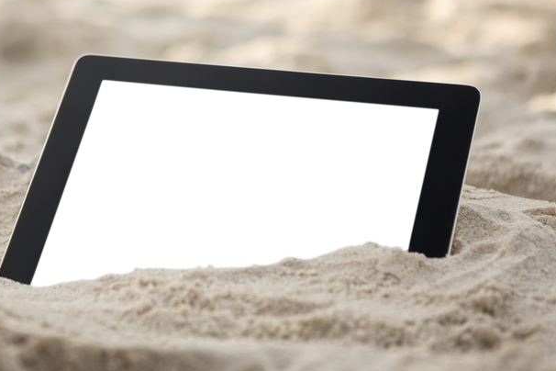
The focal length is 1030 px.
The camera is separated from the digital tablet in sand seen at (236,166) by 58 centimeters.
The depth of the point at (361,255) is 55 centimeters.
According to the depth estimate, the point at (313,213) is 57 centimeters from the camera.
